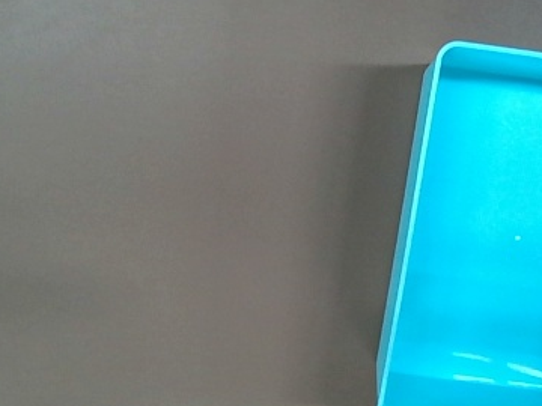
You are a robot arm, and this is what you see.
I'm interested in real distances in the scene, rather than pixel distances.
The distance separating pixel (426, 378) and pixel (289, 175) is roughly 9.5 inches.
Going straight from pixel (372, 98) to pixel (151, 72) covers 7.9 inches.
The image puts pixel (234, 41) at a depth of 20.5 inches.
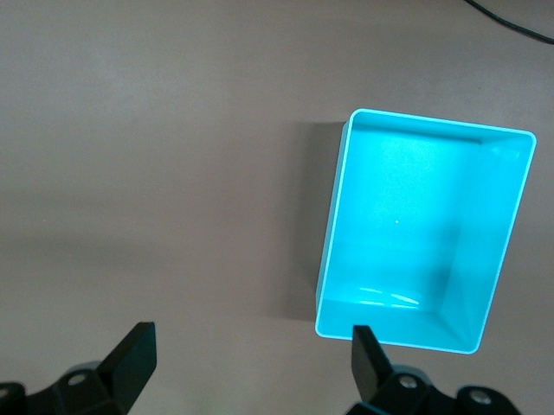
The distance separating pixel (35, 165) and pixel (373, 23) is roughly 22.4 inches.
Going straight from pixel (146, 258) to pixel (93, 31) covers 14.2 inches.
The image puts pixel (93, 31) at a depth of 19.4 inches.
